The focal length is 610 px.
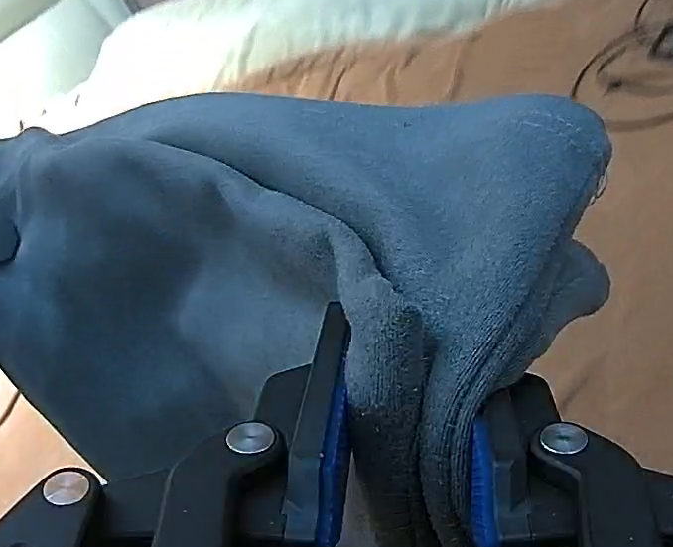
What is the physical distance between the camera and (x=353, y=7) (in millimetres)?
1117

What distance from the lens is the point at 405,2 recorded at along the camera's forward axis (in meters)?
1.04

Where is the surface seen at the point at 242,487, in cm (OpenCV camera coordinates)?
(-1.3, 2.8, 7.9)

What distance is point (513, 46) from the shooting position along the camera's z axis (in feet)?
2.64

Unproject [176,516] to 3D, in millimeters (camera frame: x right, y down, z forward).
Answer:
(-20, 30, 71)

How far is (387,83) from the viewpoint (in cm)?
89.4

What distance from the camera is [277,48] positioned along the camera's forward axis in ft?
3.76

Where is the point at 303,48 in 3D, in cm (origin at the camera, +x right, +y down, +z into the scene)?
(-6.7, -41.3, 110.9)

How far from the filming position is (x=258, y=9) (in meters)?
1.25

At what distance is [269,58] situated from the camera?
1137 millimetres

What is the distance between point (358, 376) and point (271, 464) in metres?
0.02

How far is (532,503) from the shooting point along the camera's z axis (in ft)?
0.24

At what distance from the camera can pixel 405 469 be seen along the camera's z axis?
99mm
